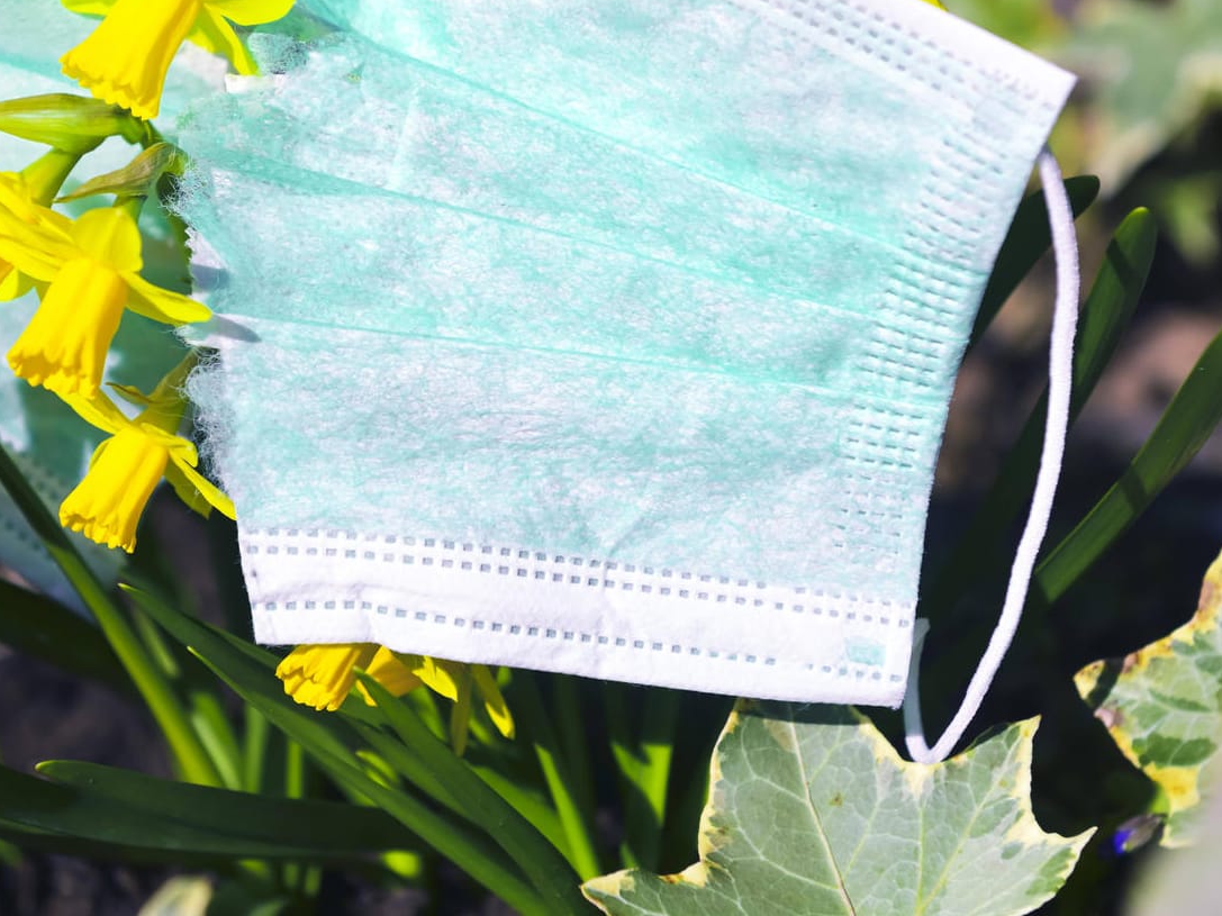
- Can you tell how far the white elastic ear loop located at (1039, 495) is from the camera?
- About 256mm
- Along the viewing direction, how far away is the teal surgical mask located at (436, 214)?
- About 273mm
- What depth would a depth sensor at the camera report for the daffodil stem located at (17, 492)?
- About 288mm
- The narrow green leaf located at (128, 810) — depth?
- About 285mm
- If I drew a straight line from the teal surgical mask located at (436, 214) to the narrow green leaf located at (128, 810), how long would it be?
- About 95mm
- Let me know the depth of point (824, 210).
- About 265mm
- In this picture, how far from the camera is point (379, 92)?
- About 271mm
